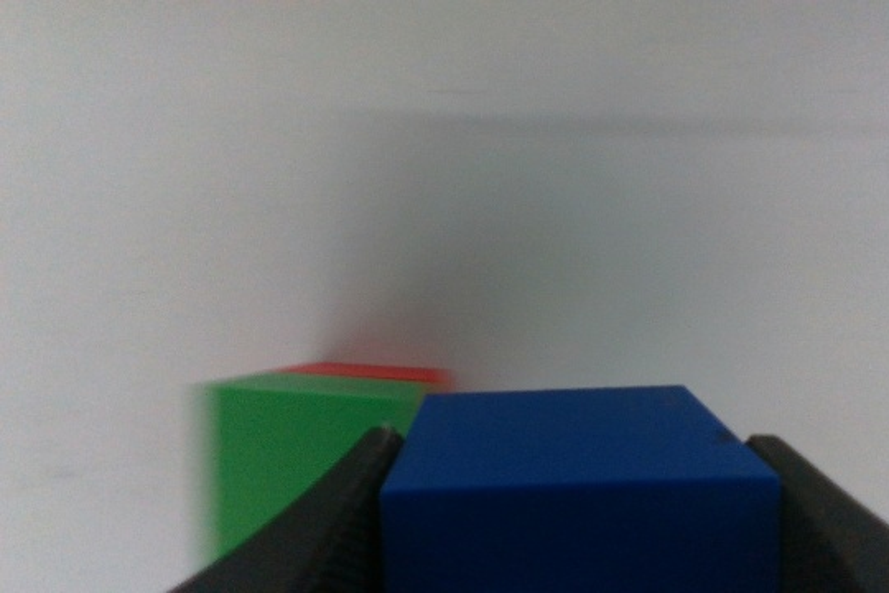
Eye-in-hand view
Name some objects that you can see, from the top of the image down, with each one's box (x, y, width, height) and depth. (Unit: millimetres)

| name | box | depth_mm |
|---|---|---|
| red block | [280, 362, 173, 32] | 280 |
| green block | [206, 374, 222, 184] | 177 |

